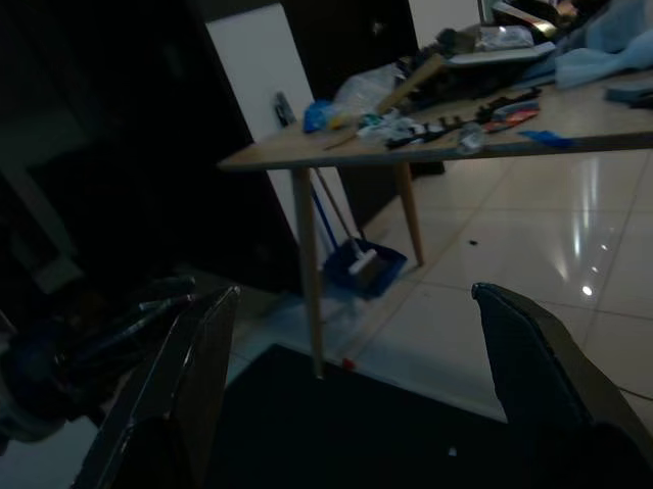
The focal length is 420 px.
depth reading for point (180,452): 6.8 cm
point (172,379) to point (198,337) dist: 1.2 cm
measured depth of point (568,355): 7.6 cm
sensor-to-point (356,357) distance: 123.1 cm
